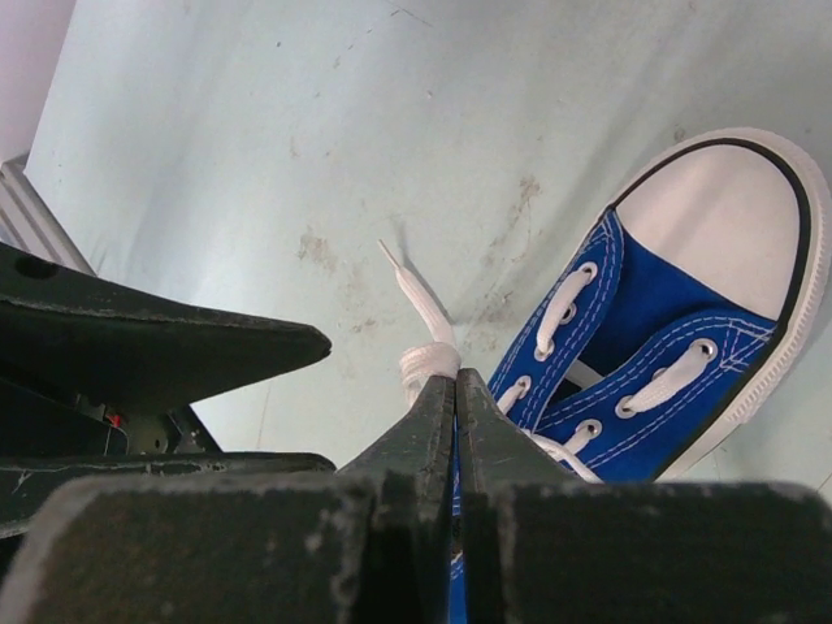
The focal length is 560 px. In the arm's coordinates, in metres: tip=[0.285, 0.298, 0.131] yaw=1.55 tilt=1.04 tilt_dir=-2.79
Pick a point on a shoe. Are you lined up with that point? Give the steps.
Shoe: at (649, 358)
Spot straight below the gripper: (553, 368)
Offset right in the picture ≈ 0.032 m
Offset up in the picture ≈ 0.004 m
Picture right, in the arm's axes = (cos(yaw), sin(yaw)) = (cos(1.55), sin(1.55)) = (0.021, 1.000)
Picture up, in the arm's axes = (-sin(yaw), cos(yaw)) = (-1.000, 0.021)
Move = offset right × picture right + offset up × picture up = 0.032 × (0.021, 1.000) + 0.004 × (-1.000, 0.021) = (-0.003, 0.032) m
New position = tip + move = (0.285, 0.298) + (-0.003, 0.032) = (0.282, 0.330) m
Distance to move = √((-0.003)² + 0.032²) = 0.032 m
Lined up (within 0.02 m)? 0.032 ≥ 0.02, so no
